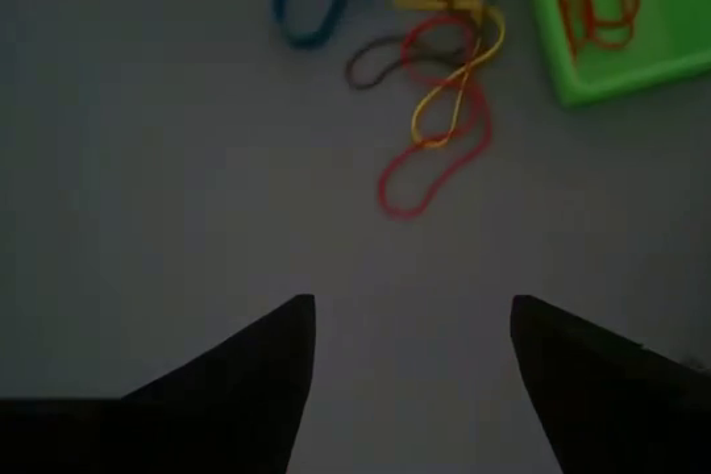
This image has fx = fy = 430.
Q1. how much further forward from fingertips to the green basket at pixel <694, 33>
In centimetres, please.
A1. Still 16.4 cm.

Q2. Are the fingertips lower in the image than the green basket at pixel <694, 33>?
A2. Yes.

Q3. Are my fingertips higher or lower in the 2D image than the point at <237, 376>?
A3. The fingertips are higher in the 2D image.

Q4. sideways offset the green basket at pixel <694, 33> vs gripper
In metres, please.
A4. Around 0.164 m right.

